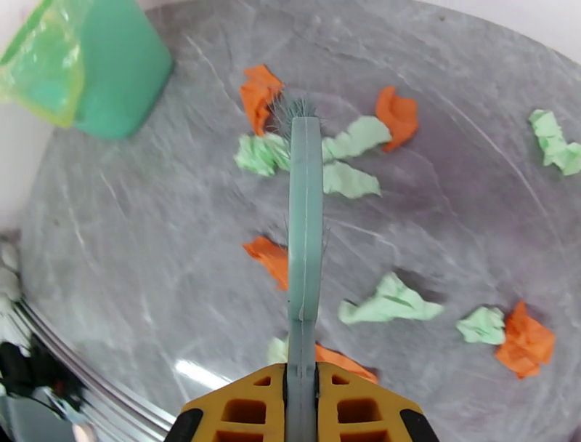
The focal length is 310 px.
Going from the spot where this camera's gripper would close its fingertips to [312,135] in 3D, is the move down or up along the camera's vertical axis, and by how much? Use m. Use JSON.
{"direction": "up", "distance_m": 0.075}

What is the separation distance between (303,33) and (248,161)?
0.738 feet

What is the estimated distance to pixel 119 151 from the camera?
420 mm

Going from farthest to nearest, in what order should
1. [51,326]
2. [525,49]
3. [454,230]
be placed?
[51,326], [525,49], [454,230]

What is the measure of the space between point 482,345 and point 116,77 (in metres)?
0.56

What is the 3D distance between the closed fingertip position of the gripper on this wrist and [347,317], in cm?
21.0

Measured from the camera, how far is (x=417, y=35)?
14.33 inches

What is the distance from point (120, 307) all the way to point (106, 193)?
0.587ft

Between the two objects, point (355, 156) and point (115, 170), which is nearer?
point (355, 156)

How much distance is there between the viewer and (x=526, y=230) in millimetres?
281

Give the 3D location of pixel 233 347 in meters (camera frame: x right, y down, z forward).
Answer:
(-0.073, 0.141, 0.319)

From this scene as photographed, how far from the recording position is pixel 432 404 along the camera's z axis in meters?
0.26

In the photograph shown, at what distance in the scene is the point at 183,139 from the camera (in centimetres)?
39.5

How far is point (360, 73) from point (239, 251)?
27.3 cm

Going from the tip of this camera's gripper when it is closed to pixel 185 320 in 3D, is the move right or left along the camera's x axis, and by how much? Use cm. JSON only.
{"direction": "left", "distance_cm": 13.7}

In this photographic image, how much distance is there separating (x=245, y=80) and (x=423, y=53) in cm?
25.8

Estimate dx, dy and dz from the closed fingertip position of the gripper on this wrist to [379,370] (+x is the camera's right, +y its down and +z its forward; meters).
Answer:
(0.082, 0.105, 0.194)

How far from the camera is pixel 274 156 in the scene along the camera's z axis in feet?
1.16

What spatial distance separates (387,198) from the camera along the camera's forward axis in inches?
12.70

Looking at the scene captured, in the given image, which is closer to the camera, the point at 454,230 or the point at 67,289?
the point at 454,230

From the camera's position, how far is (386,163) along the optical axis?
33.1 cm

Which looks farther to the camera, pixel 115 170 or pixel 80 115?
pixel 115 170

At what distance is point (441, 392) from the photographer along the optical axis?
0.26 m

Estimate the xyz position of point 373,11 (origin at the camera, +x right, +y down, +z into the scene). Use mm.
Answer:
(120, -334, 389)

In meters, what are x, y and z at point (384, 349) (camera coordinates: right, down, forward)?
(0.089, 0.131, 0.288)

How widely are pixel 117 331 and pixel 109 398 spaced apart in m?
0.12

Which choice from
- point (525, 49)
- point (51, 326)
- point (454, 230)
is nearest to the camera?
point (454, 230)
